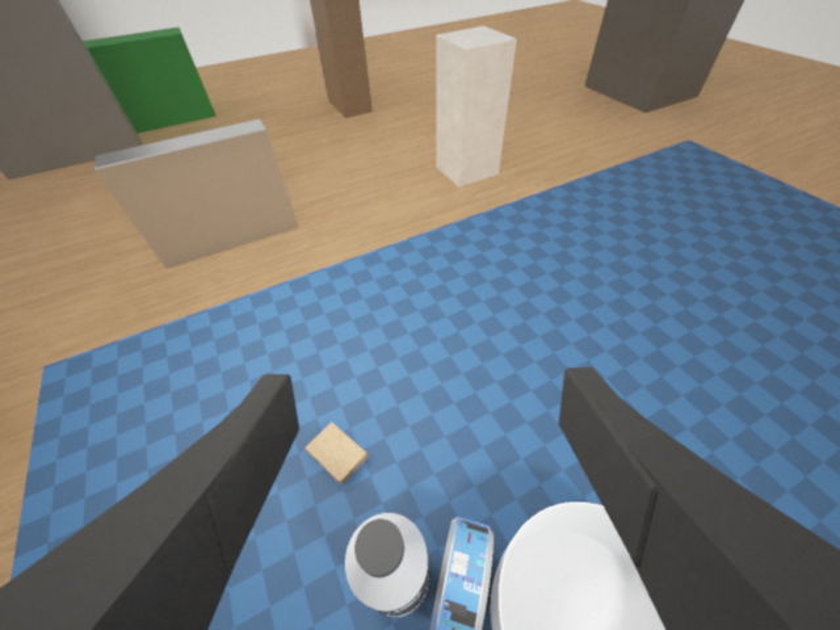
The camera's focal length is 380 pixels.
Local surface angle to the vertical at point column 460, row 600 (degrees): 66
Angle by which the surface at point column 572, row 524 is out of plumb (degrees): 4
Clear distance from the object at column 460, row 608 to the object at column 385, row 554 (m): 0.010
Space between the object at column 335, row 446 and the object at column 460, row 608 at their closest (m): 0.115
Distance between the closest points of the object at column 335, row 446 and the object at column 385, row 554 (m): 0.071
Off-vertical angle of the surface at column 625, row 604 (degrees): 90
